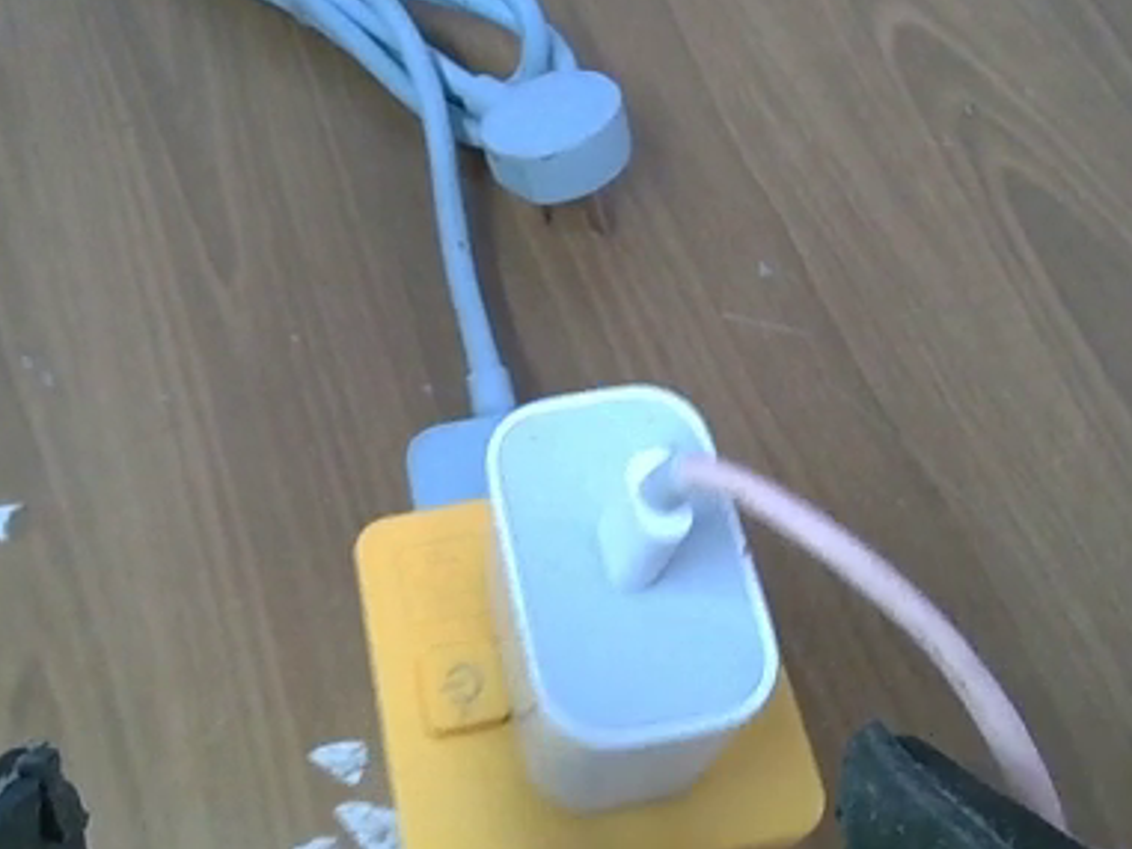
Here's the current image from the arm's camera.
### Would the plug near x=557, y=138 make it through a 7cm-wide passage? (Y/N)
Y.

